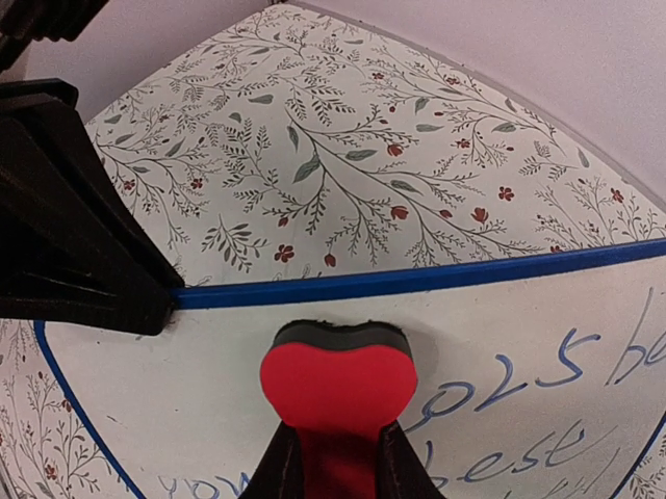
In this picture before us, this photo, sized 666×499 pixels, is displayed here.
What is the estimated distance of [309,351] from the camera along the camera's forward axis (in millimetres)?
79

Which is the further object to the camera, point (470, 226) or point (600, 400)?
point (470, 226)

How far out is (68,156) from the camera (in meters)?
0.08

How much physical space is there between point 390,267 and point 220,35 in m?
0.47

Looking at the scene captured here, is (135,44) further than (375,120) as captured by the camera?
Yes

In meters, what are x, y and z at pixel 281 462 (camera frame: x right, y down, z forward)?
(-0.012, 0.047, 0.067)

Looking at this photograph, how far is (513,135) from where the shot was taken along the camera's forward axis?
342 millimetres

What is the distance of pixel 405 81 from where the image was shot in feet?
1.28

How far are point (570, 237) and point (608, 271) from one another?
235 millimetres

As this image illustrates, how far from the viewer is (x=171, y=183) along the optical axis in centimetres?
34.2

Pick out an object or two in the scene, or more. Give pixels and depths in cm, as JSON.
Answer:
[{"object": "red eraser", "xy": [335, 377], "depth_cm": 8.0}]

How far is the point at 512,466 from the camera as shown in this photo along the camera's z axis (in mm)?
122

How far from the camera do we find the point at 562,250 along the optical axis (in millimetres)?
277

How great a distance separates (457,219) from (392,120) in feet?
0.44

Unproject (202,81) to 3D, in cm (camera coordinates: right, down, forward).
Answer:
(-18.0, -22.6, 42.4)

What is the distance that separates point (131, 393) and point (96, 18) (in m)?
0.55

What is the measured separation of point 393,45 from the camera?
43.1cm

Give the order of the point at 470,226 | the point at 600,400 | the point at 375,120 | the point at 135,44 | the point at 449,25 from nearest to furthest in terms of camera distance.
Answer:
the point at 600,400
the point at 470,226
the point at 375,120
the point at 449,25
the point at 135,44
